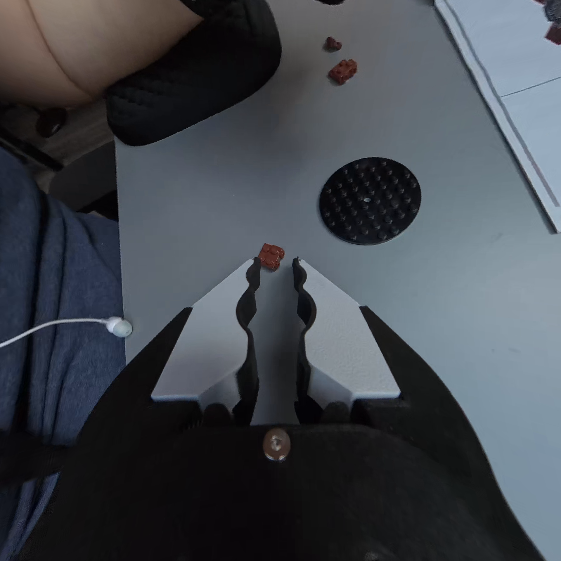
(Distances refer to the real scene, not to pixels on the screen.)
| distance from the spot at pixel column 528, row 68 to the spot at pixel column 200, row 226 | 10 inches |
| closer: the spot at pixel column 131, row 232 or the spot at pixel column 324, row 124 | the spot at pixel column 324, row 124 |
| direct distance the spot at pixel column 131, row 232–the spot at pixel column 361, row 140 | 8 inches |
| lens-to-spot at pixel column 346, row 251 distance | 6 inches |
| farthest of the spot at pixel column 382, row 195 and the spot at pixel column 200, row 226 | the spot at pixel column 200, row 226 |
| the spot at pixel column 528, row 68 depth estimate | 6 inches |
